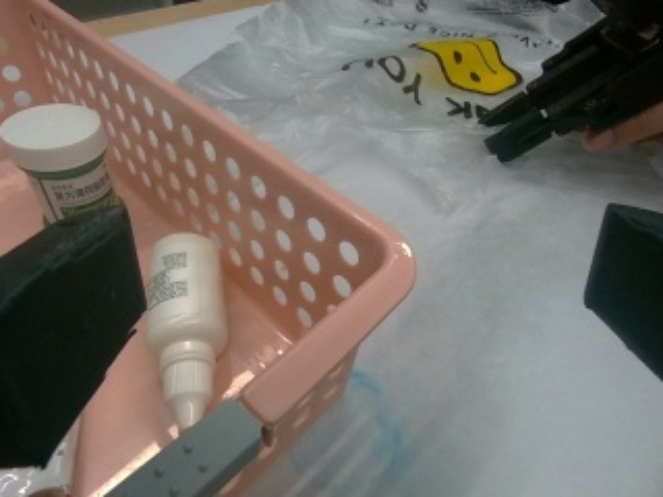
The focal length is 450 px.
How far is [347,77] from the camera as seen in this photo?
1.230 ft

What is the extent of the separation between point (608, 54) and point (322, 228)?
0.242 metres

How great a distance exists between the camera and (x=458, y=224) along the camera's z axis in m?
0.263

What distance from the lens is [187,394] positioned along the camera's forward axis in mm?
152

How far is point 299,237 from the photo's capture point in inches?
6.31

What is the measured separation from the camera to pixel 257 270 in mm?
191

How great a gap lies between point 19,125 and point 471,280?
226 mm

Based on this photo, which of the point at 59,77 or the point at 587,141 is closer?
the point at 59,77

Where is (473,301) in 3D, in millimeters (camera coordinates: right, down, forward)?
(71, 27, 223)

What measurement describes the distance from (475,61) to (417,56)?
0.063m

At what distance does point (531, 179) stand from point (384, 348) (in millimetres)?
181

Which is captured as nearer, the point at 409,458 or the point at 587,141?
the point at 409,458

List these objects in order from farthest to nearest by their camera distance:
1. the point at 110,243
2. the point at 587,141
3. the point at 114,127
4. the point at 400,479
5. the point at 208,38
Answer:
1. the point at 208,38
2. the point at 587,141
3. the point at 114,127
4. the point at 400,479
5. the point at 110,243

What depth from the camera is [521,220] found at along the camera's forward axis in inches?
10.72

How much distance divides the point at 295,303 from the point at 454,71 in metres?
0.283

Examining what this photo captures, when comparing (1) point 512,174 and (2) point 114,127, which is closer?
(2) point 114,127

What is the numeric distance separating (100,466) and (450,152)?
27.1cm

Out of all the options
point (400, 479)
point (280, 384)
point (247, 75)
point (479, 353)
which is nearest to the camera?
point (280, 384)

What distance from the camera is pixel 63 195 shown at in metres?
0.209

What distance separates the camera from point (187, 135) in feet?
0.611

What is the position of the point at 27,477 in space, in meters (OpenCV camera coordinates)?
(-0.096, 0.072, 0.142)

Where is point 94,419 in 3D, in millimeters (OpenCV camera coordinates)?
(-87, 63, 166)

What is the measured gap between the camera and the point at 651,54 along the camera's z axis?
9.55 inches
